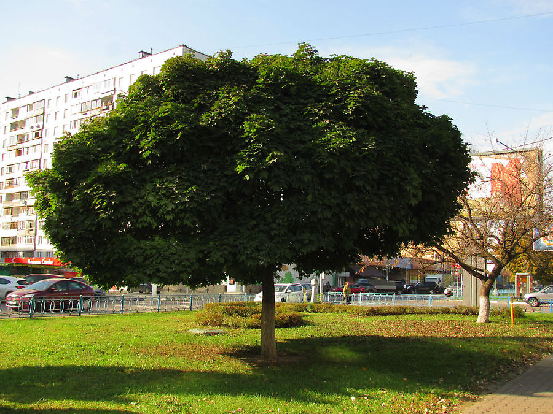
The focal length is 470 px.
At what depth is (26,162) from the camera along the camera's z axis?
5803 centimetres

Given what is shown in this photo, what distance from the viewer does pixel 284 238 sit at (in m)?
7.55

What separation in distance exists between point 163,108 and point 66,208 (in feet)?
7.39

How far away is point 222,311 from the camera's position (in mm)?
18875

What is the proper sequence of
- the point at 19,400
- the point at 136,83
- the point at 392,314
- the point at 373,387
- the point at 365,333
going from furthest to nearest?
the point at 392,314
the point at 365,333
the point at 136,83
the point at 373,387
the point at 19,400

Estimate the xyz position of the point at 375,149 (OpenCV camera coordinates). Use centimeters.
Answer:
(165, -96, 777)

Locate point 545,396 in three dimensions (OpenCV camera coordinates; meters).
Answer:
(4.30, 3.04, 7.45)

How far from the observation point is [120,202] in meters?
7.47

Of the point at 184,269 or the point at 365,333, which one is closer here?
the point at 184,269

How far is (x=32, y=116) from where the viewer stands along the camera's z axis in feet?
190

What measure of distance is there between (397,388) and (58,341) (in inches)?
328

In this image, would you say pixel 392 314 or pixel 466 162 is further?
pixel 392 314

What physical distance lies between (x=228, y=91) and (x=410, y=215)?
3973 millimetres

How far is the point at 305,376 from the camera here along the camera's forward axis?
8219 mm

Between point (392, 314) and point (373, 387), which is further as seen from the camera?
point (392, 314)

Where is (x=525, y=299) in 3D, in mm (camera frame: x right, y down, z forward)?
(18077, 6748, 33844)

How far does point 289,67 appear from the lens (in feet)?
28.5

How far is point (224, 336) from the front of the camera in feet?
43.2

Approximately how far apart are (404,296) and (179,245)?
23.8 meters

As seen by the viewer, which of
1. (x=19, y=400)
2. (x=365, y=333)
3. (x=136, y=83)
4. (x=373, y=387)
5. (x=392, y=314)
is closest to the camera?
(x=19, y=400)

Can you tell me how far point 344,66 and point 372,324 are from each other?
11.2 meters

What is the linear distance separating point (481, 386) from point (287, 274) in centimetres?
3403

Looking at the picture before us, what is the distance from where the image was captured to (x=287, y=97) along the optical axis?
8617mm
